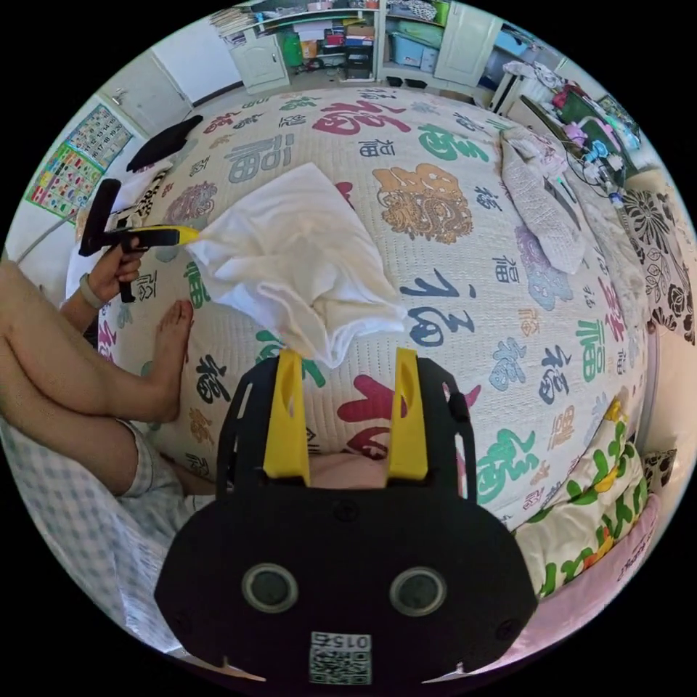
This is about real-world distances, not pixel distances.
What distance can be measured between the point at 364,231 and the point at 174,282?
358 millimetres

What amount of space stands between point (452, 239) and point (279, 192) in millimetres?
295

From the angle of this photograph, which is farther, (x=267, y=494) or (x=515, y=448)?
(x=515, y=448)

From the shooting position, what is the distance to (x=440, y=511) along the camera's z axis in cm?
4.3

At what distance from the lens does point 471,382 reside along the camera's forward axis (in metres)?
0.267

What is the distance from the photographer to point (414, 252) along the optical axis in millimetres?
266

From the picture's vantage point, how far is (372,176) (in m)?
0.269

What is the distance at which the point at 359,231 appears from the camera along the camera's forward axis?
26.6cm

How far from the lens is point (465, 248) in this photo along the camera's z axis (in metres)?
0.266

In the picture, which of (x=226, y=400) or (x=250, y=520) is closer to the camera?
(x=250, y=520)

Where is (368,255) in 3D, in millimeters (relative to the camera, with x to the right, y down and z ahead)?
(26, -138, 266)

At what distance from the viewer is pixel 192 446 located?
29.5 centimetres

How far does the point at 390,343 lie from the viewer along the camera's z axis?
0.266 metres

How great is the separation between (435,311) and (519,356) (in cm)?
17.2

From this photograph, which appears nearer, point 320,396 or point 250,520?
point 250,520

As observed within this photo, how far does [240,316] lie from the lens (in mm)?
275

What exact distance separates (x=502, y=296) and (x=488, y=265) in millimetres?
55

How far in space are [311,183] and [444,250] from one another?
9.70 inches

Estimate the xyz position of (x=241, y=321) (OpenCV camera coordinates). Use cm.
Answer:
(-16.0, -4.7, 27.5)

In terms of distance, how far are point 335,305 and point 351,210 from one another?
0.506ft

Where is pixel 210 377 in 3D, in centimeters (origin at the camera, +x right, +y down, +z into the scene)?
(-22.3, 3.8, 28.1)
